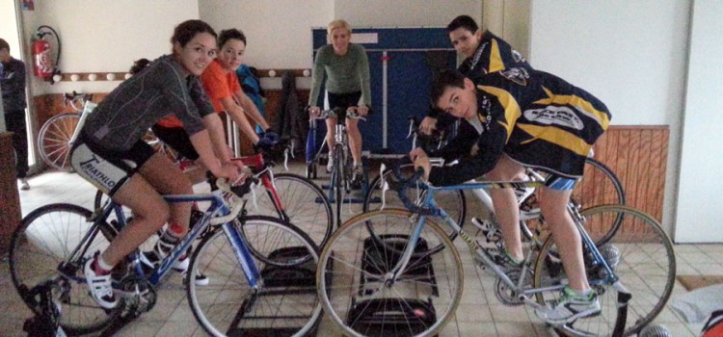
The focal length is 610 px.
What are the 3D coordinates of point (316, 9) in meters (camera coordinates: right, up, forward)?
(-0.51, 1.80, 6.92)

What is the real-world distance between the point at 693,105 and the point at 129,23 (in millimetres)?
5559

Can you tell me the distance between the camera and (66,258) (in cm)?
279

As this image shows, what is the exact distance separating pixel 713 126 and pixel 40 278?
402cm

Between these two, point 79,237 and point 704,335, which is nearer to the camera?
point 704,335

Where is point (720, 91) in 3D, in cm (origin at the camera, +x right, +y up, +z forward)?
(216, 46, 370)

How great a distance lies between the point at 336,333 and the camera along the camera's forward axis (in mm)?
2832

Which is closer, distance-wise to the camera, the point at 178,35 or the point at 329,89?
the point at 178,35

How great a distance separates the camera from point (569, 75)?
381cm

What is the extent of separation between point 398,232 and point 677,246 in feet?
6.70

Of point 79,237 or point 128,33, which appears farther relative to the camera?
point 128,33

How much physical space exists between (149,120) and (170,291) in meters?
1.15

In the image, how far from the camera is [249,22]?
695cm

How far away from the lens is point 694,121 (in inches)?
147

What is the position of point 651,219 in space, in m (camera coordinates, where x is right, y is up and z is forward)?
(1.27, -0.22, 2.68)

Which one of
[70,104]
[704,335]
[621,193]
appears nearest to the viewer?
[704,335]

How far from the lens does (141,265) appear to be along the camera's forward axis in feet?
8.96

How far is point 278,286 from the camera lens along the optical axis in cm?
323

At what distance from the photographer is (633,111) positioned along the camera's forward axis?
382cm

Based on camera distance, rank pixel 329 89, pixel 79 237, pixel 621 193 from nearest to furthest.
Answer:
pixel 79 237 < pixel 621 193 < pixel 329 89

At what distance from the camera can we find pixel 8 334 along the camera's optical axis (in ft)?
9.33

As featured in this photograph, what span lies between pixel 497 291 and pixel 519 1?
2.36 m

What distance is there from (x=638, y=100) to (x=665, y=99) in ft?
0.53
